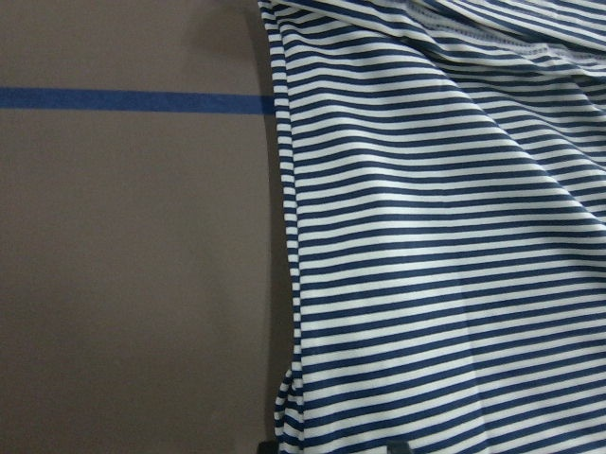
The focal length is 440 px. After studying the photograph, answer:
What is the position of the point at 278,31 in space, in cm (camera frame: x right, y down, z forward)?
(-1.2, -9.7, 21.5)

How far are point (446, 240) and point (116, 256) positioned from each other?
147 millimetres

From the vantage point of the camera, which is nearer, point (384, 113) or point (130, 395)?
point (130, 395)

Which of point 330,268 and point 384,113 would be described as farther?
point 384,113

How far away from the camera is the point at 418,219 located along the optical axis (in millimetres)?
203

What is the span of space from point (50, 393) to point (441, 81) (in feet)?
0.712

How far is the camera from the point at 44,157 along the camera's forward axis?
186mm

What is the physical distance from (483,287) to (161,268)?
0.146 metres

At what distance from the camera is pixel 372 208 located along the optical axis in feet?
0.643

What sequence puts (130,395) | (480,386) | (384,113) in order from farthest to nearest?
(384,113) > (480,386) > (130,395)

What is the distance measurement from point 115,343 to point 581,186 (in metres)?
0.235

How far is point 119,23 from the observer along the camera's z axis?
0.206 meters

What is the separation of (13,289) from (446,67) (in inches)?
8.71

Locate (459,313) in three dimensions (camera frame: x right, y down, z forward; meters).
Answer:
(0.071, 0.038, 0.199)

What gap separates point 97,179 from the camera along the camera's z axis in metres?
0.188

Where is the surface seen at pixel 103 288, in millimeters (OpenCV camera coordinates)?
(-81, 24, 179)

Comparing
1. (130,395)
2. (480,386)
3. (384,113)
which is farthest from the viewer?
(384,113)

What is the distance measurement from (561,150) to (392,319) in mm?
131

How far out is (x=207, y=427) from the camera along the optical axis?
0.575ft

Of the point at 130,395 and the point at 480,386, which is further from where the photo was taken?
the point at 480,386

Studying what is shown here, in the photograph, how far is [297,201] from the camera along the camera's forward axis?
197mm

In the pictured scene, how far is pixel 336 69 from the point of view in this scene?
0.211 meters

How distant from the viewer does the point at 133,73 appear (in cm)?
20.2
